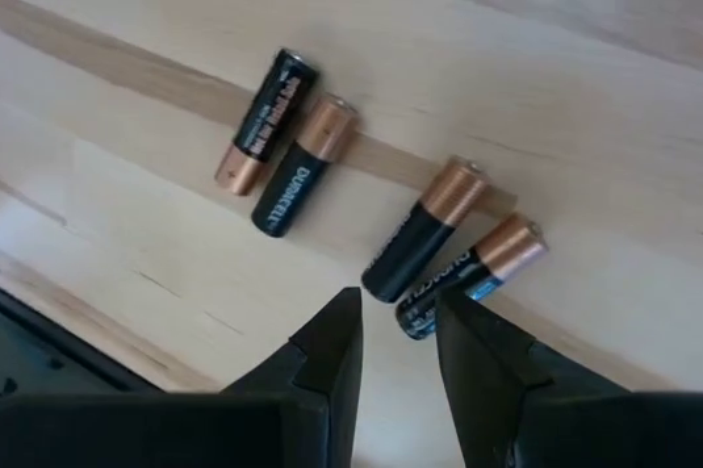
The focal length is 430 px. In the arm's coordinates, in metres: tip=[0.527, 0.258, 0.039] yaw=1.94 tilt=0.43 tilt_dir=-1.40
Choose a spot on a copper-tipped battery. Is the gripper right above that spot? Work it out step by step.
Copper-tipped battery: pixel (442, 209)
Spot straight below the gripper: (418, 282)
Offset right in the picture ≈ 0.006 m
Offset up in the picture ≈ 0.023 m
Picture right, in the arm's axes = (cos(yaw), sin(yaw)) = (cos(1.94), sin(1.94)) = (-0.361, 0.933)
Picture up, in the arm's axes = (-sin(yaw), cos(yaw)) = (-0.933, -0.361)
Move = offset right * picture right + offset up * picture up = 0.006 * (-0.361, 0.933) + 0.023 * (-0.933, -0.361) = (-0.024, -0.003) m
New position = tip + move = (0.527, 0.258) + (-0.024, -0.003) = (0.503, 0.255) m
Length of the move = sqrt((-0.024)^2 + (-0.003)^2) = 0.024 m
Lined up (within 0.02 m)? 0.024 >= 0.02, so no
